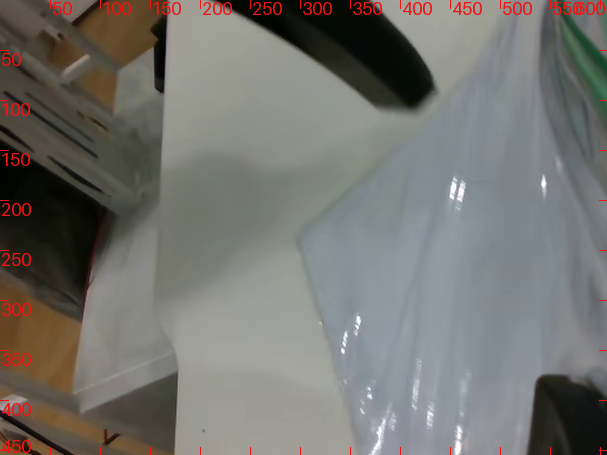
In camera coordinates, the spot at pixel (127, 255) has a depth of 111.2 cm.
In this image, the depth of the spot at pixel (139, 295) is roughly 103.8 cm.
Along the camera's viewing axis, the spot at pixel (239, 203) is 46.0 cm out.
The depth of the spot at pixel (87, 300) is 112.6 cm.
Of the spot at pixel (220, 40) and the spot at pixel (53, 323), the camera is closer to the spot at pixel (220, 40).
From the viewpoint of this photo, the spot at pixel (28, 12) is 126.6 cm away.
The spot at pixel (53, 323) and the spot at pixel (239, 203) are 172.4 cm apart.
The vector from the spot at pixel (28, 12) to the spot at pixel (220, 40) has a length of 83.8 cm.
